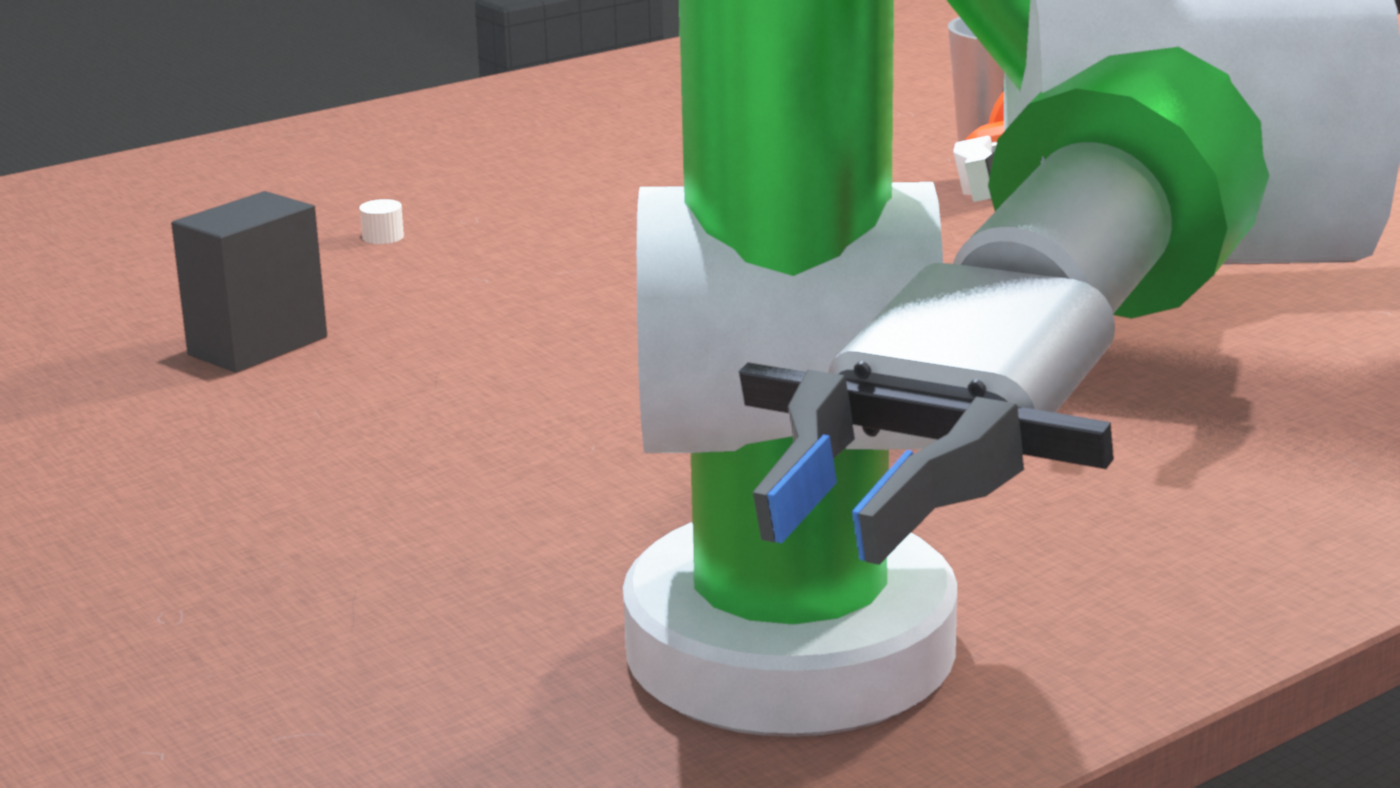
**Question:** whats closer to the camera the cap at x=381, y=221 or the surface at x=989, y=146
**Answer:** the surface at x=989, y=146

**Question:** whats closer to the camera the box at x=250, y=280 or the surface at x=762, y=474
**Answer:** the surface at x=762, y=474

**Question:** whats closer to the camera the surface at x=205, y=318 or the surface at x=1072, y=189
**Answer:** the surface at x=1072, y=189

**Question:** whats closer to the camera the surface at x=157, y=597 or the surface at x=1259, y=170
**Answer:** the surface at x=1259, y=170

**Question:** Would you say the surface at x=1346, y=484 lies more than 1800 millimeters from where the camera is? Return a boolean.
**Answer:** false

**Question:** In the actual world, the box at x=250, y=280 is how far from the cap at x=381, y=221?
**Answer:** 194 millimeters

